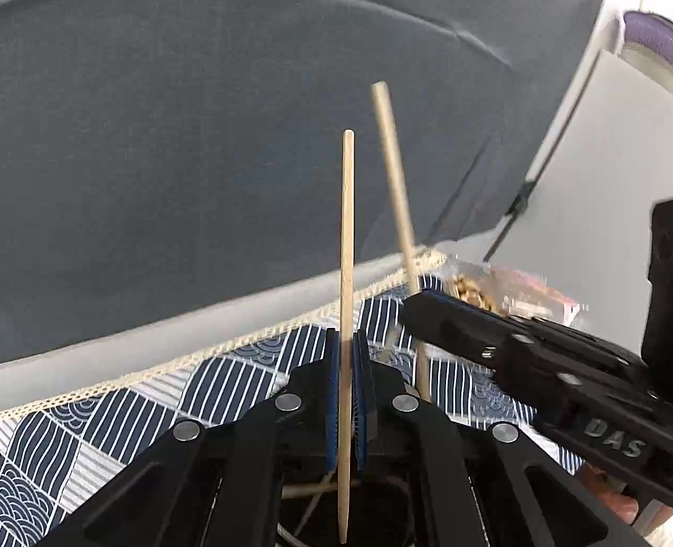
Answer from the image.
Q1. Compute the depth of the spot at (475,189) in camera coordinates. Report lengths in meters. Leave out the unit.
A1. 0.465

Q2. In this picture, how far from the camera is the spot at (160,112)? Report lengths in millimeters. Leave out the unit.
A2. 164

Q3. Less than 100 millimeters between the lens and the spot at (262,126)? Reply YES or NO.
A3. NO.

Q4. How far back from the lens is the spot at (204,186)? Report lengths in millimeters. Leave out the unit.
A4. 225

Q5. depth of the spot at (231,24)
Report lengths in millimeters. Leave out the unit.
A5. 144

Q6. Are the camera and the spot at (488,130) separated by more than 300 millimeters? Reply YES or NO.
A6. YES.

